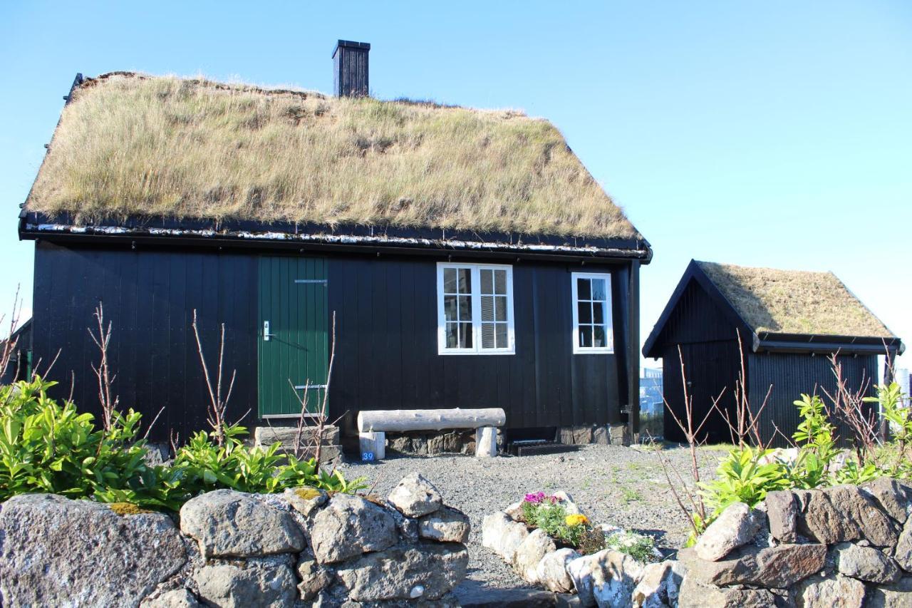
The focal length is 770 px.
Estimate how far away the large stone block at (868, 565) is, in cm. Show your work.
Opposite edges: (835, 558), (901, 570)
Physical span ≈ 37.7 cm
Span in pixels = √((901 - 835)² + (570 - 558)²) = 67 px
Depth = focal length · physical span / span in pixels = 770 · 37.7 / 67 = 433.3 cm
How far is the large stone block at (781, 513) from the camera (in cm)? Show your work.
Opposite edges: (778, 490), (786, 543)
Physical span ≈ 28.9 cm
Span in pixels = √((786 - 778)² + (543 - 490)²) = 54 px
Depth = focal length · physical span / span in pixels = 770 · 28.9 / 54 = 412.1 cm
